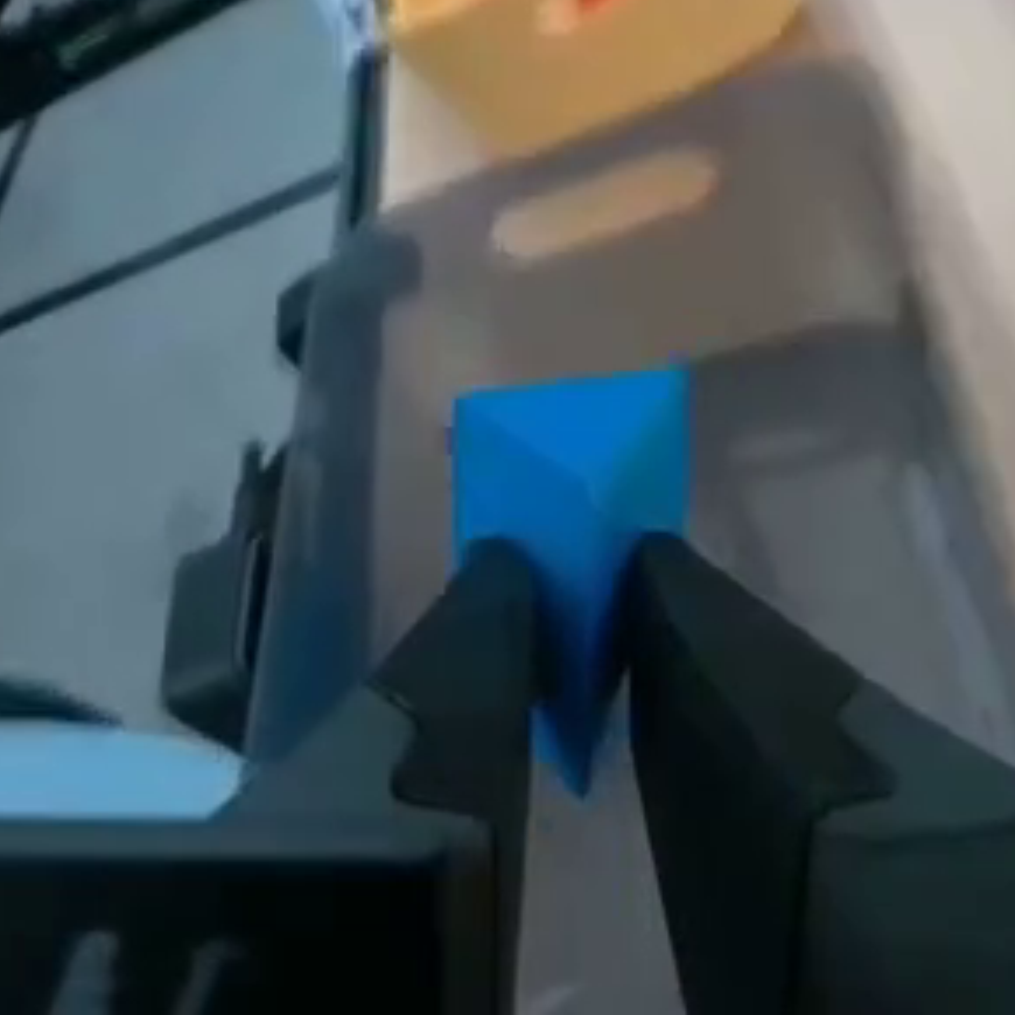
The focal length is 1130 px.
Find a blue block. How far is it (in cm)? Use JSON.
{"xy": [572, 498], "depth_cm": 9.8}
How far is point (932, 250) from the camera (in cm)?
29.8
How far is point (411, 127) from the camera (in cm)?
45.2
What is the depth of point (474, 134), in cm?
39.2
